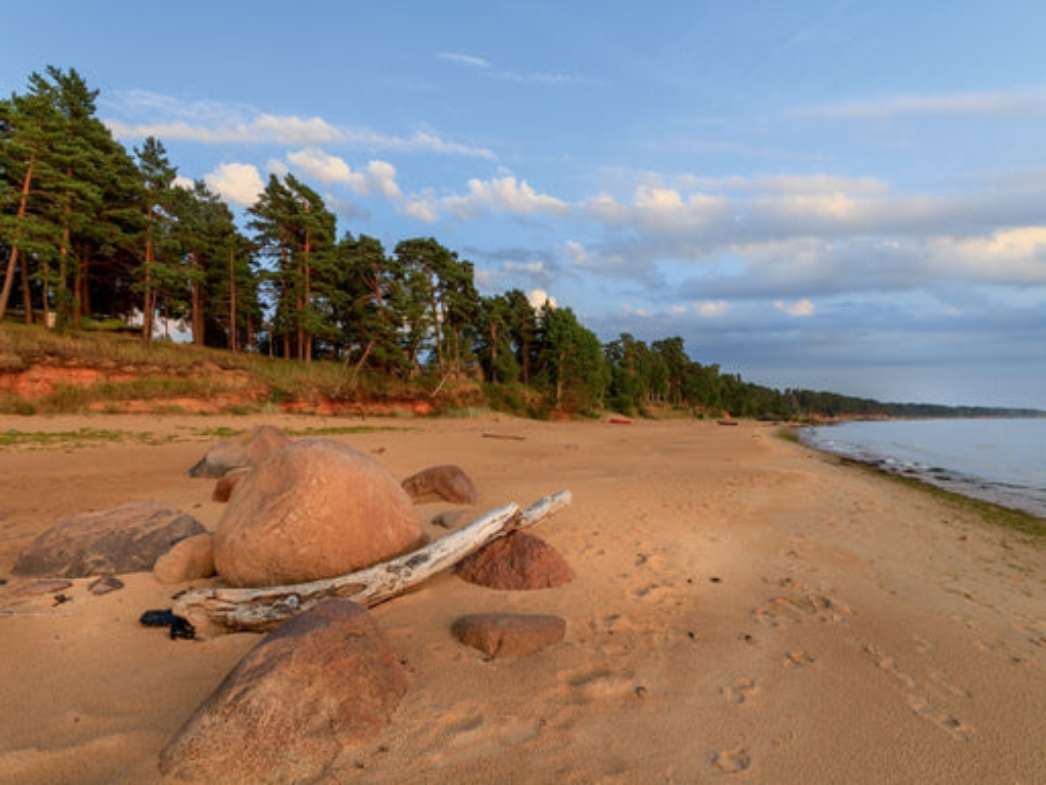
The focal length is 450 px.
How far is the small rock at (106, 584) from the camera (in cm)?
448.8
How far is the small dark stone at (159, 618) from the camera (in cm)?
390.8
